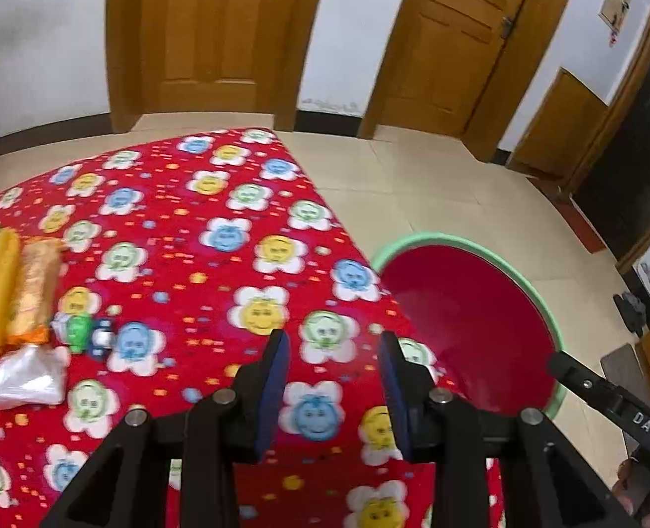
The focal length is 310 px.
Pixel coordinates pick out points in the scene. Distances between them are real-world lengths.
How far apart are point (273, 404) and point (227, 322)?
11.0cm

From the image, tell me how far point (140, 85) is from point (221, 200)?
160.8 centimetres

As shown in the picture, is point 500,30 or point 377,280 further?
point 500,30

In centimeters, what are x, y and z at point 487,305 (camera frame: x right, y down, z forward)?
(21.3, 5.5, 36.1)

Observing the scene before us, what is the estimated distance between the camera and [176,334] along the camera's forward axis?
6.81 inches

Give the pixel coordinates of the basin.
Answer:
[548,309]

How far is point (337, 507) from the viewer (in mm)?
126

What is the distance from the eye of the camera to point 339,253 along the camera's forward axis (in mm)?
240

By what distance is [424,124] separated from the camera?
5.915 feet

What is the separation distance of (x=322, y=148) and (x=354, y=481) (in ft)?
4.816

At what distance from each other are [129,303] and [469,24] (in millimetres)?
2021

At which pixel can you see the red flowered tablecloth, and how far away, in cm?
[182,240], 22.0 cm

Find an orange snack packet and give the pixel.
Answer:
[36, 294]

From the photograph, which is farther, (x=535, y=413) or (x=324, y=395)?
(x=324, y=395)

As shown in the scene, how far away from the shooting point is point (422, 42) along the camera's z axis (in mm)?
1328

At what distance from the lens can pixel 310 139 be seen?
146.3 cm

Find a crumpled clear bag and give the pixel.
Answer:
[18, 379]

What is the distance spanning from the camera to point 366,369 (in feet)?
0.599

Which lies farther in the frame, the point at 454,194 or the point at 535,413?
the point at 454,194

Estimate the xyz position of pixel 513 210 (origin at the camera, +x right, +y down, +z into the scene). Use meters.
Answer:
(1.080, -0.304, 1.498)

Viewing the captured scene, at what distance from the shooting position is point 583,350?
3.094 feet
